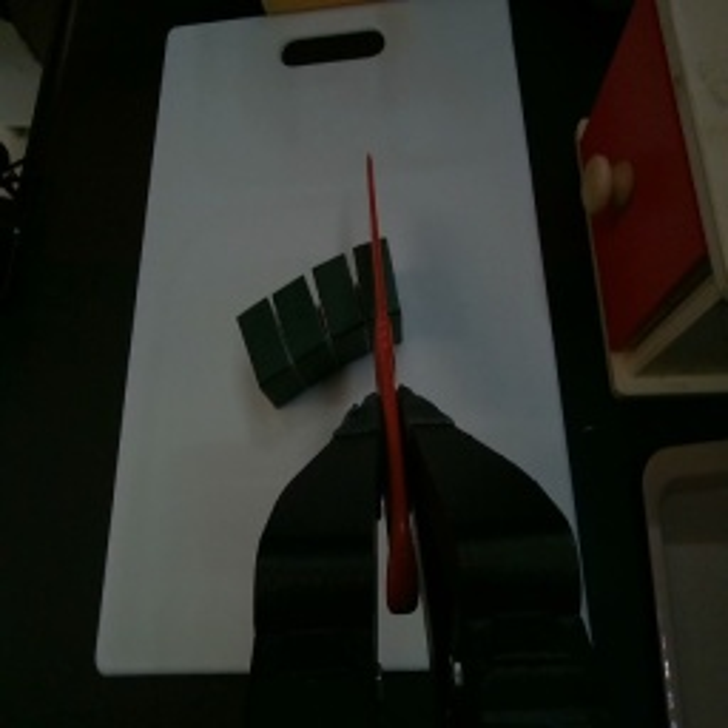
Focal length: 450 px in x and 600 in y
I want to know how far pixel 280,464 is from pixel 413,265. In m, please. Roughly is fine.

0.13 m.

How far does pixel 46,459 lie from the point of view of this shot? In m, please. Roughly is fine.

0.28 m.

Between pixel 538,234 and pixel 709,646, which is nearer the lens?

Pixel 709,646.

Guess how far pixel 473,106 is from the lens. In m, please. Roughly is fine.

0.32 m.

